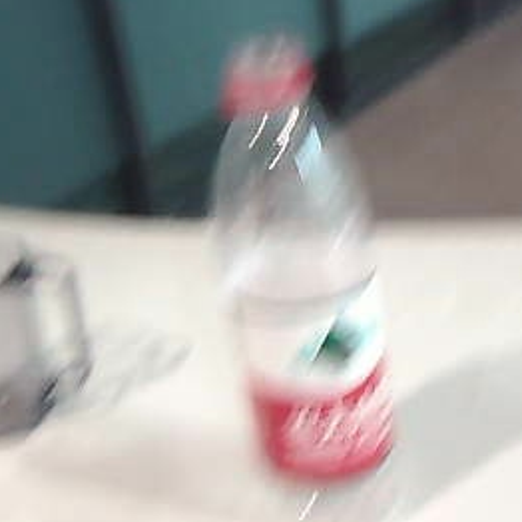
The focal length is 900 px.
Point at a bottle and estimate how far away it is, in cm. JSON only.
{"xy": [291, 210], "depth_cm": 34.8}
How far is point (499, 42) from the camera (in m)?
3.267
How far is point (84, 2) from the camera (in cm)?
197.7
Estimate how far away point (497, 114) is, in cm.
267.1
